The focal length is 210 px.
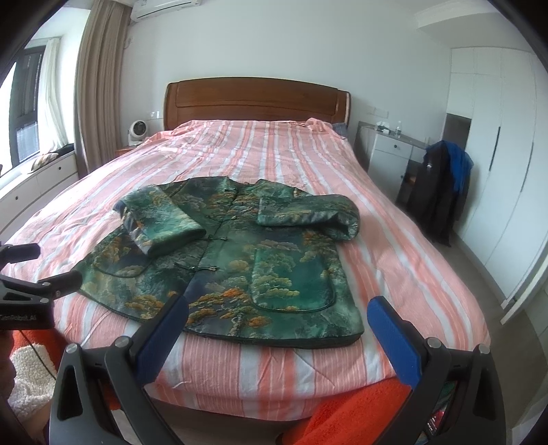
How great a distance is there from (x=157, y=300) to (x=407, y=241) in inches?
24.60

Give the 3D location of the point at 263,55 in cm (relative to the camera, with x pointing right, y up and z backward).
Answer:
(-10.9, 183.6, -158.7)

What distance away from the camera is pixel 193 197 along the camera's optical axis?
0.591 meters

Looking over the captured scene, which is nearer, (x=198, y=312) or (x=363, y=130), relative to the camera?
(x=198, y=312)

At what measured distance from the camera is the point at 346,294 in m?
0.314

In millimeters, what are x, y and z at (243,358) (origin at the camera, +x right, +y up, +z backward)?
(-41, -170, -245)

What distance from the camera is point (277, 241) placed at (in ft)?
1.394

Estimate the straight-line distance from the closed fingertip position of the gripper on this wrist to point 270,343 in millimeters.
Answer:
157

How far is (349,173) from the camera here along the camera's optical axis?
40.78 inches

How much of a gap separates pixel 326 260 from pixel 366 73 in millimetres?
2388

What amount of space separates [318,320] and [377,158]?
6.162 ft

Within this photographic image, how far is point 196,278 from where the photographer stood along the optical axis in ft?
1.056

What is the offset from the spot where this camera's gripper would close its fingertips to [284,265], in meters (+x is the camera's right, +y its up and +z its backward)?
(0.017, -0.019, -0.232)

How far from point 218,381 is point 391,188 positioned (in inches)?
84.64

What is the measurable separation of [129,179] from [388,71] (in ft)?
8.810

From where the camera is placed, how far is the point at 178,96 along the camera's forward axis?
5.509 feet

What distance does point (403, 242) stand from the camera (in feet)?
1.691

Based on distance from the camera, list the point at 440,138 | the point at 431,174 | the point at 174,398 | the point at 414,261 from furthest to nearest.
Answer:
the point at 440,138
the point at 431,174
the point at 414,261
the point at 174,398

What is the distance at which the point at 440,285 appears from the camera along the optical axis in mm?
372

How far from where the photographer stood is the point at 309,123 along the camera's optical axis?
1.767m

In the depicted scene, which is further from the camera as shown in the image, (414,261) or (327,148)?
(327,148)

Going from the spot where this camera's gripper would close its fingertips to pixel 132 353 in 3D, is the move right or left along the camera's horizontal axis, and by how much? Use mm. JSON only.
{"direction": "left", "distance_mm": 53}

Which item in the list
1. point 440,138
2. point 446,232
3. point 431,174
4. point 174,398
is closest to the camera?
point 174,398

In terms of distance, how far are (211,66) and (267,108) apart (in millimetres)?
834

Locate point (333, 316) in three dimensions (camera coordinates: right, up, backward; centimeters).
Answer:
(8.5, -12.0, -27.6)

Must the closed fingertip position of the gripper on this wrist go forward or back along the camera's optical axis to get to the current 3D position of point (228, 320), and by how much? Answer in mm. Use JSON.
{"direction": "forward", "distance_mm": 129}

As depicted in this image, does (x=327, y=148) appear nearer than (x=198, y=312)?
No
